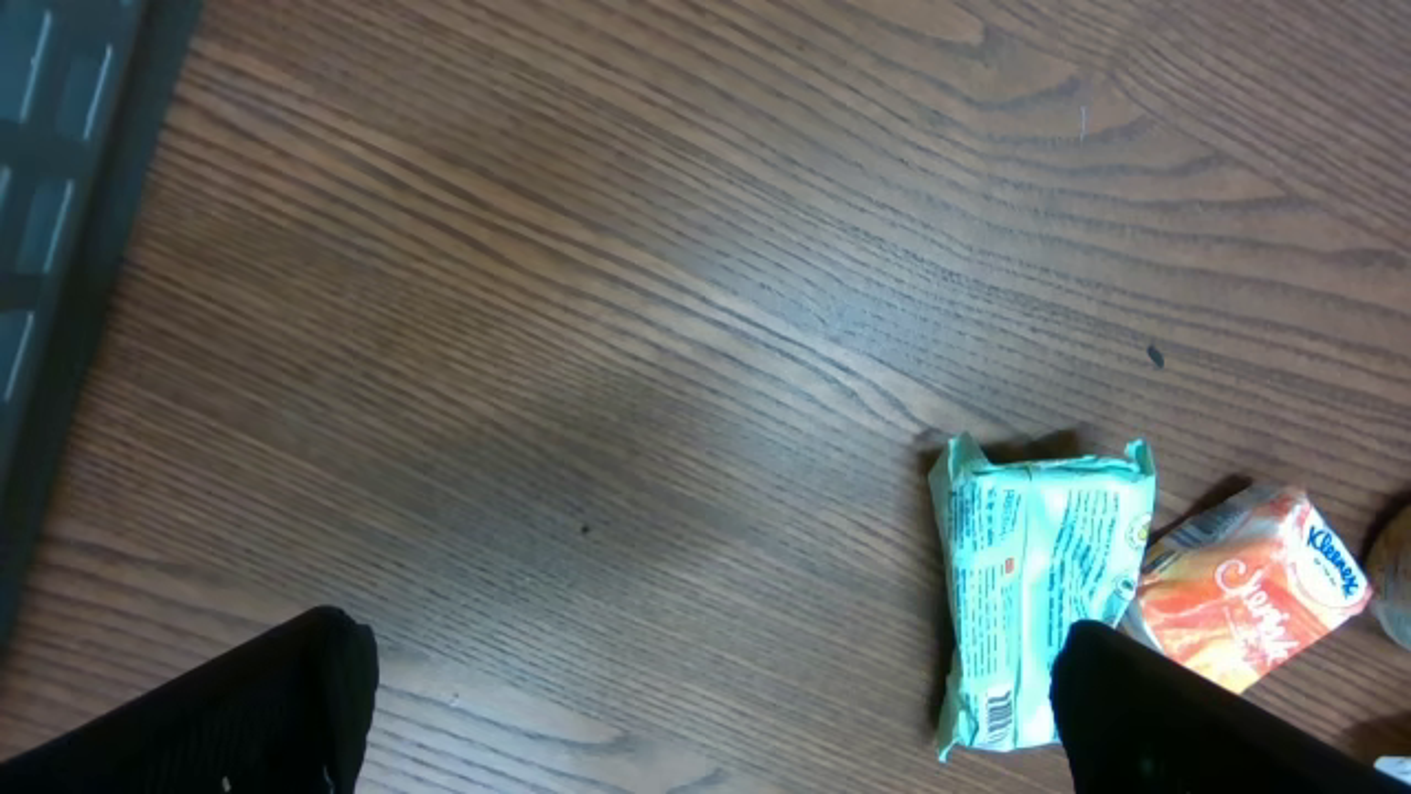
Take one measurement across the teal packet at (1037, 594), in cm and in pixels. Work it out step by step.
Actual size ≈ 6.6 cm
Edge pixels: (948, 597), (1133, 591)
Size in pixels = √((1133 − 948)² + (597 − 591)²) = 185 px
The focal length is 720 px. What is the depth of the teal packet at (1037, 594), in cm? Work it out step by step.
Depth = focal length × actual size ÷ size in pixels = 720 × 6.6 ÷ 185 = 25.7 cm
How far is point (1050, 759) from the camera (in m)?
0.284
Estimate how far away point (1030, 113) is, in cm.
25.2
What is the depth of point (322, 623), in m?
0.089
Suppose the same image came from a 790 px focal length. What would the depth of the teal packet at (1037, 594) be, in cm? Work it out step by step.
Depth = focal length × actual size ÷ size in pixels = 790 × 6.6 ÷ 185 = 28.2 cm
